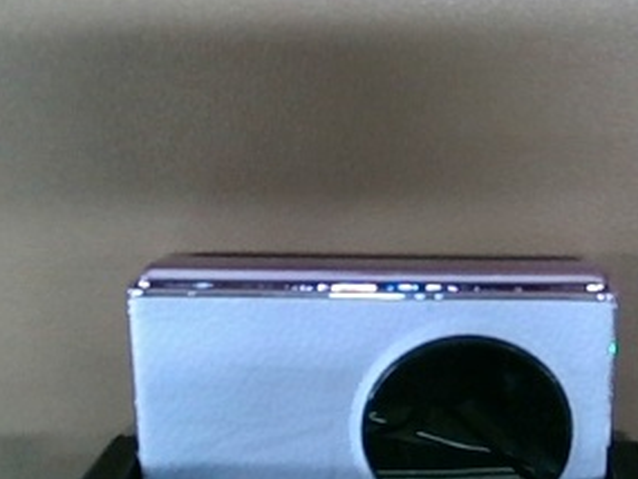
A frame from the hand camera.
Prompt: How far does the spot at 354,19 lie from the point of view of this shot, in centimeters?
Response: 13 cm

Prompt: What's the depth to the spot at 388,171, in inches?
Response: 5 in

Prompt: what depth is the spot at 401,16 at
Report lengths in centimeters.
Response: 13 cm

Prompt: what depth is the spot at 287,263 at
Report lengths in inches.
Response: 5 in

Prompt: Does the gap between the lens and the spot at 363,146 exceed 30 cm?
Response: No

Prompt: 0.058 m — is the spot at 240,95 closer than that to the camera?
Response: No

